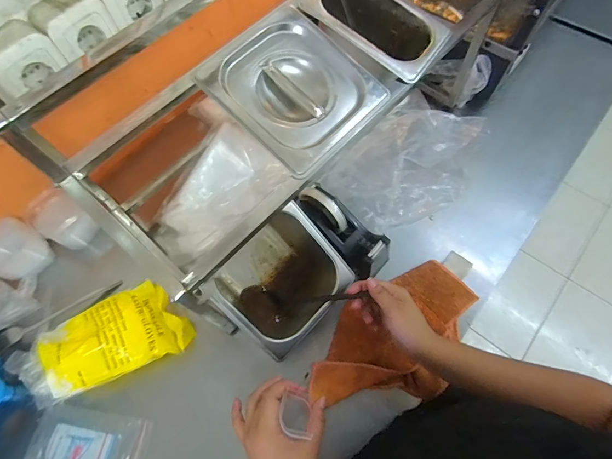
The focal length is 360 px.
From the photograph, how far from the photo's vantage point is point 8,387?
0.53 m

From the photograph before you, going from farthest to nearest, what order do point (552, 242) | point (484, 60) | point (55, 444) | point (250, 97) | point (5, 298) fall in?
1. point (552, 242)
2. point (484, 60)
3. point (5, 298)
4. point (55, 444)
5. point (250, 97)

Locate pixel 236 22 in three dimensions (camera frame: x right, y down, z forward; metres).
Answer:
(-0.132, -0.395, 0.693)

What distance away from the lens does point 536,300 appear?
139.8cm

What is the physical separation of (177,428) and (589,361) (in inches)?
57.94

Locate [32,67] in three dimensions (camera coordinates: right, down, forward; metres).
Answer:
(-0.346, -0.205, 0.458)

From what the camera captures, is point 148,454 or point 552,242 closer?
point 148,454

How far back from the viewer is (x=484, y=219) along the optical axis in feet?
2.13

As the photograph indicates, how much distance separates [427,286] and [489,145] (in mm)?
288

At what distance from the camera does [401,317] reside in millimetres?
454

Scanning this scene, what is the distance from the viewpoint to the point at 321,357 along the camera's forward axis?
0.54m

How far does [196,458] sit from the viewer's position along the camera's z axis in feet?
1.63

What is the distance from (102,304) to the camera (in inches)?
21.83

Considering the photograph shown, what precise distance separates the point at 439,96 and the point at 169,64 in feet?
1.66

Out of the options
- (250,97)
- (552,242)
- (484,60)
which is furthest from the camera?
(552,242)

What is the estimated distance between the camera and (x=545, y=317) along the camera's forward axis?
4.569 feet

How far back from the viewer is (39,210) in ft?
1.92

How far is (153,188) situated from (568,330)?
1508 mm

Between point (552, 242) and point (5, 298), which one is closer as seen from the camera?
point (5, 298)

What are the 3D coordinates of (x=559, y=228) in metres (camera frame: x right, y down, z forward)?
(1.008, -0.003, 1.444)

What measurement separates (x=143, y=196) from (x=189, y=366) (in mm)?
291

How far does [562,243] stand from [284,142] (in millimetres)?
1470

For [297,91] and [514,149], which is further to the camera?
[514,149]
